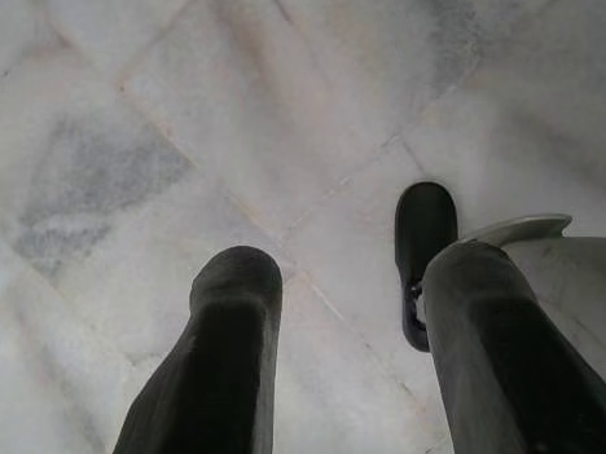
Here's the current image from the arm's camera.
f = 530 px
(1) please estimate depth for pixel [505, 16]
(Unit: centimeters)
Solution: I'd say 56.2 centimetres.
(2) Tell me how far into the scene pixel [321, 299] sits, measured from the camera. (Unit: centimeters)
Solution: Close to 61.5 centimetres.
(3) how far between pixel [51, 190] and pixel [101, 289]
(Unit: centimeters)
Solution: About 13.3 centimetres, straight-line.
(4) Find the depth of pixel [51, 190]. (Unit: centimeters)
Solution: 65.4 centimetres or so.
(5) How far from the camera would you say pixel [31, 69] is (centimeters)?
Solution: About 64.0 centimetres from the camera.
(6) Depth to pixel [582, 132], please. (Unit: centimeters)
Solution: I'd estimate 56.0 centimetres.
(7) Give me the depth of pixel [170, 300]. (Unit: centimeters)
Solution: 64.5 centimetres or so.
